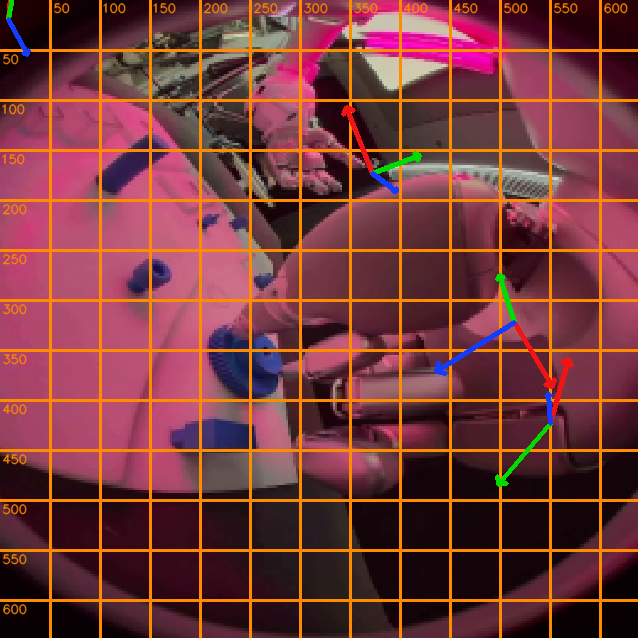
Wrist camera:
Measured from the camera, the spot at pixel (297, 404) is 18 centimeters away.
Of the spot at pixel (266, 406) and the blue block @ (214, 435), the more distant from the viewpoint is the spot at pixel (266, 406).
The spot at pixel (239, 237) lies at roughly 27 centimeters from the camera.
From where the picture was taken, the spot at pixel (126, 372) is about 5 centimeters away.
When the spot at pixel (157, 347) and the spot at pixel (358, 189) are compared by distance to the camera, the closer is the spot at pixel (157, 347).
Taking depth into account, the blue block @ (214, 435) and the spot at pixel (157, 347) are 4 centimeters apart.
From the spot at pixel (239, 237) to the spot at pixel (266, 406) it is 27 centimeters.
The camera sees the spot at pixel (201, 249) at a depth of 16 centimeters.
